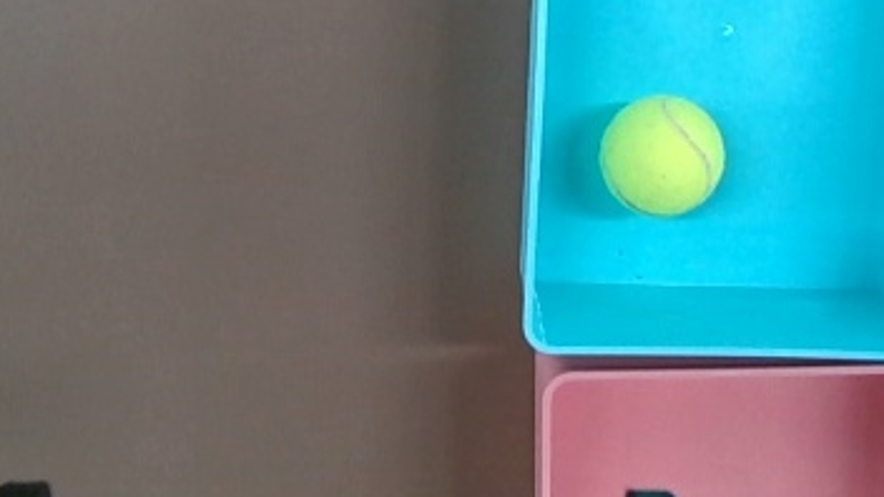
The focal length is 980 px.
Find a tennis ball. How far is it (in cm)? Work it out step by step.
Location: (664, 156)
Edge pixels: (601, 156), (724, 156)
Apparent size = 724 - 601 = 123 px
Physical size: about 6.4 cm
Depth = focal length * physical size / apparent size = 980 * 6.4 / 123 = 51.0 cm
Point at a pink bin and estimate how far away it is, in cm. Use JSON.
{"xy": [847, 493], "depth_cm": 59.2}
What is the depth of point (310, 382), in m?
0.58
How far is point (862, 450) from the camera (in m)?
0.59
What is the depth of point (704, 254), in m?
0.58
